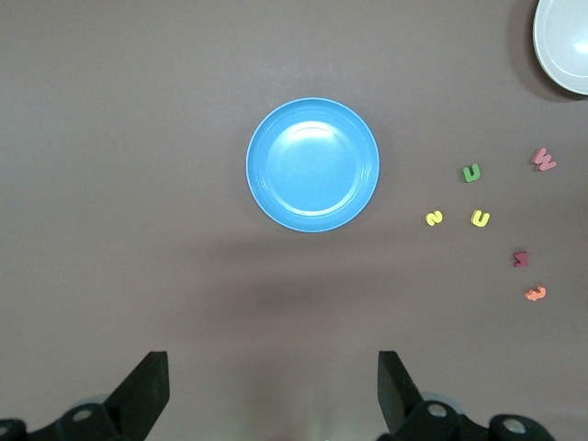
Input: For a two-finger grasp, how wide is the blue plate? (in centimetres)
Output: 19.6cm.
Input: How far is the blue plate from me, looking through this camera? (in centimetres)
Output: 54.3cm.
